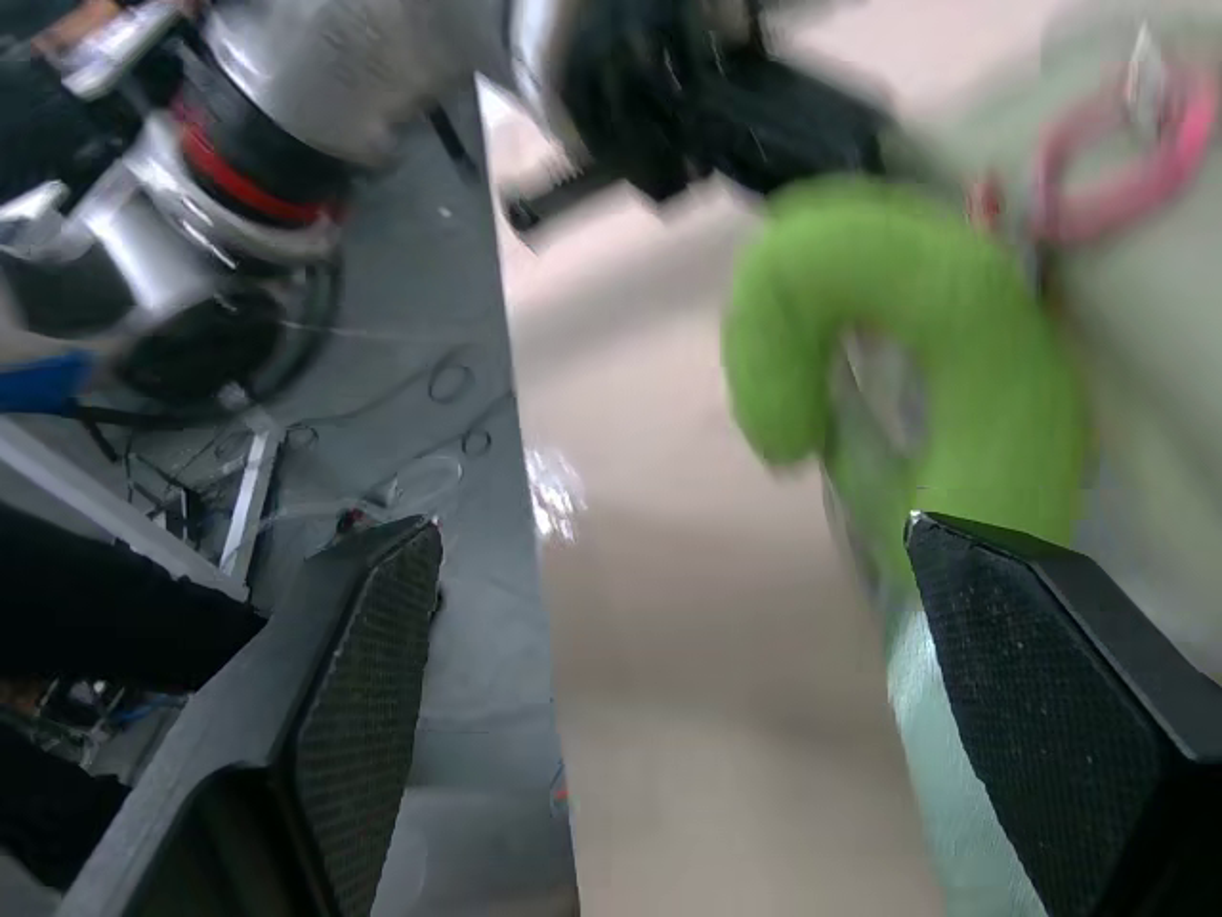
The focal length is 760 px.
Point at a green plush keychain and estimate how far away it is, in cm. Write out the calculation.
Position in the image: (854, 253)
Opposite edges: (735, 407), (1057, 336)
Size in pixels = √((1057 − 735)² + (407 − 336)²) = 330 px
Physical size ≈ 5.3 cm
Depth = focal length × physical size ÷ size in pixels = 760 × 5.3 ÷ 330 = 12.2 cm
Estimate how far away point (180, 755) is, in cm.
5.9
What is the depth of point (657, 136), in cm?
18.4
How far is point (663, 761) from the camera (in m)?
0.24
